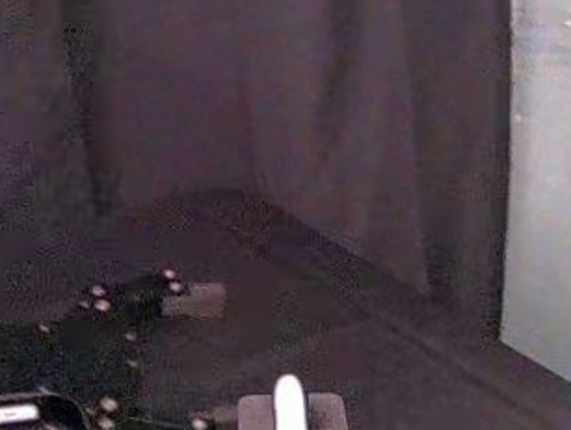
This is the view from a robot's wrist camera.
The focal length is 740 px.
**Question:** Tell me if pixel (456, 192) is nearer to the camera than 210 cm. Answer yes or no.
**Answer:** yes

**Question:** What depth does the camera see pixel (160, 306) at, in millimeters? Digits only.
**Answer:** 411

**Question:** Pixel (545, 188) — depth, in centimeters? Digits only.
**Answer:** 87.7

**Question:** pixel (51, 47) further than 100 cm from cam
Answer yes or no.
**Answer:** no

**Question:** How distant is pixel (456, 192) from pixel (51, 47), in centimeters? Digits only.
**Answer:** 49.9

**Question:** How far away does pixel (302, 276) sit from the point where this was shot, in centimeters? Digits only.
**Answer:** 67.7

